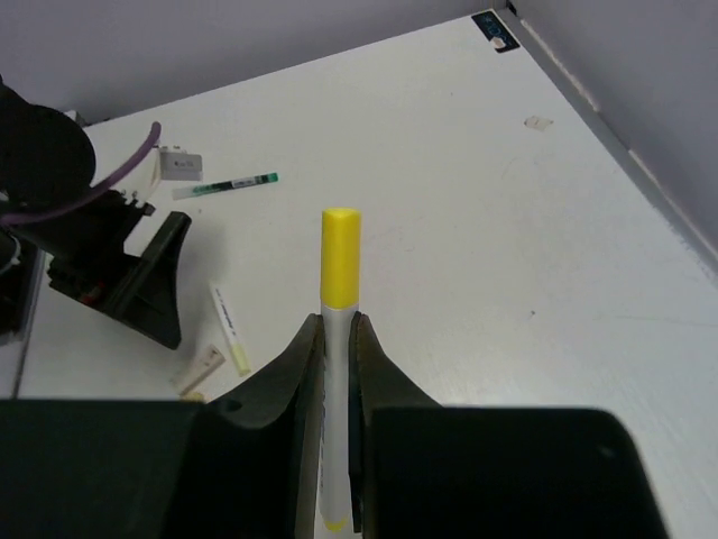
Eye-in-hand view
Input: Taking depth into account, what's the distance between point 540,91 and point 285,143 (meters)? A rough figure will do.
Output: about 0.34 m
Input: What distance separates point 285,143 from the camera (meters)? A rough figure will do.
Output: about 0.60 m
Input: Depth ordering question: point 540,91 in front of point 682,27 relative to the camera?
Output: no
